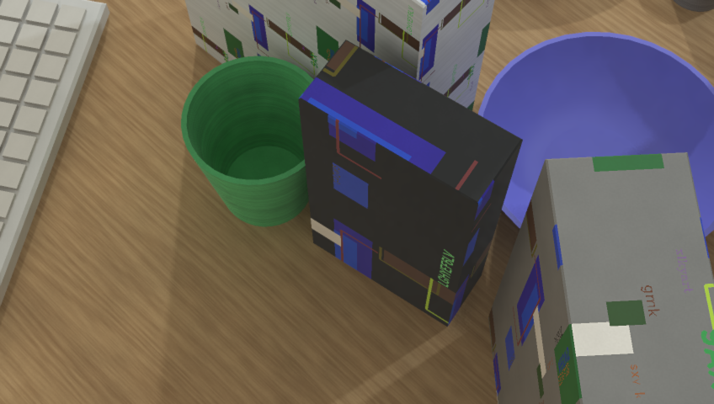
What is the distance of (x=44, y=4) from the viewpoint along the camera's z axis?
66.3cm

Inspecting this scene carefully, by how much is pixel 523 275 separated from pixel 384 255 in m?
0.103

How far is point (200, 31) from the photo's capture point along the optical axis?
2.124 ft

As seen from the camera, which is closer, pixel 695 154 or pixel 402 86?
pixel 402 86

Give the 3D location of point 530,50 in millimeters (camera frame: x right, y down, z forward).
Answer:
(103, -91, 619)

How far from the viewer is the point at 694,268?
1.284 feet

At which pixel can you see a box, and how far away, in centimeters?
[402,179], 46.2 centimeters

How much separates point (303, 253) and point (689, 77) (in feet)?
0.825

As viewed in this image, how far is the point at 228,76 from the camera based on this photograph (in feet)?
1.881

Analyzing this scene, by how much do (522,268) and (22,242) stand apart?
303 mm

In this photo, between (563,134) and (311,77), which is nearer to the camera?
(311,77)

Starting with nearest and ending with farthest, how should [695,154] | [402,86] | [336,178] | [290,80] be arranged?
[402,86]
[336,178]
[290,80]
[695,154]

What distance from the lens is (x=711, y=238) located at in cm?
61.3

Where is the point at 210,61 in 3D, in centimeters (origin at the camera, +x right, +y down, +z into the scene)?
(-9.4, -9.0, 66.5)

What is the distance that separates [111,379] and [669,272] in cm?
32.5

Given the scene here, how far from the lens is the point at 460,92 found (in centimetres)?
56.1

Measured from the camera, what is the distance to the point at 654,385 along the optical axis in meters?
0.373

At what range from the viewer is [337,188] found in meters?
0.518
